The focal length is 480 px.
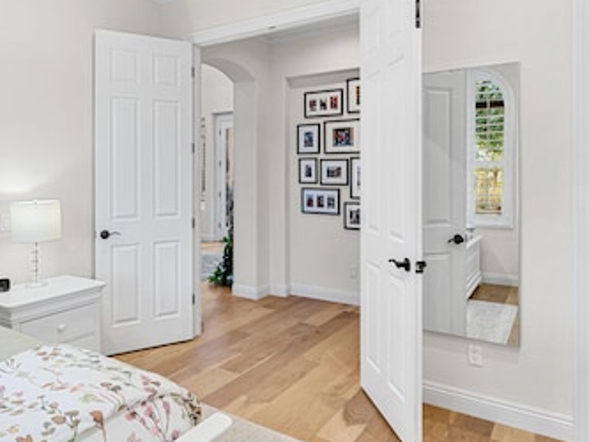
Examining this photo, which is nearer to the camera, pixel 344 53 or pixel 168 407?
pixel 168 407

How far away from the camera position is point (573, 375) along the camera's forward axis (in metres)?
2.46

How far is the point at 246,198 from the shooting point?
16.5ft

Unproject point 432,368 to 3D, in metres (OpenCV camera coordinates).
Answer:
(0.77, 0.82, 2.88)

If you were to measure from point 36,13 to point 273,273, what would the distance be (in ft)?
10.9

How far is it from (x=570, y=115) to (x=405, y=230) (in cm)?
96

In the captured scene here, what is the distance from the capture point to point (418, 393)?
2303 millimetres

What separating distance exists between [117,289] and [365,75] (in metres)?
2.26

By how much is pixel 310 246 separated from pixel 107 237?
227cm

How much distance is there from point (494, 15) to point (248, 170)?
120 inches

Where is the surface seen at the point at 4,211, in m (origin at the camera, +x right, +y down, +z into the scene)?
(-1.78, -0.07, 2.81)

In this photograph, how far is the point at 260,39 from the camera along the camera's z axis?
15.6ft

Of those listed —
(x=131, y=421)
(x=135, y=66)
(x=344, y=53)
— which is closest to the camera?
(x=131, y=421)

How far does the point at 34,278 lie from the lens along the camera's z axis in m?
2.87

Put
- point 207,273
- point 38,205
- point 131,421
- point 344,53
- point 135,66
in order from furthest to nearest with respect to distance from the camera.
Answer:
point 207,273 > point 344,53 > point 135,66 > point 38,205 > point 131,421

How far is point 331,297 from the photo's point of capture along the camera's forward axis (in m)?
4.96

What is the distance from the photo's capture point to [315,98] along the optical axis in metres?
4.83

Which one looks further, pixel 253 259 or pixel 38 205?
pixel 253 259

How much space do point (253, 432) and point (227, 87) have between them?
6.10m

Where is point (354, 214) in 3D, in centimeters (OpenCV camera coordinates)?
(58, -8, 475)

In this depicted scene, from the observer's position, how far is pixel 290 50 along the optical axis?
15.7 feet

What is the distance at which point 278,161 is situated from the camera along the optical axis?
16.5 feet

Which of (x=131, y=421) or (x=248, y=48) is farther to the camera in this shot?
(x=248, y=48)
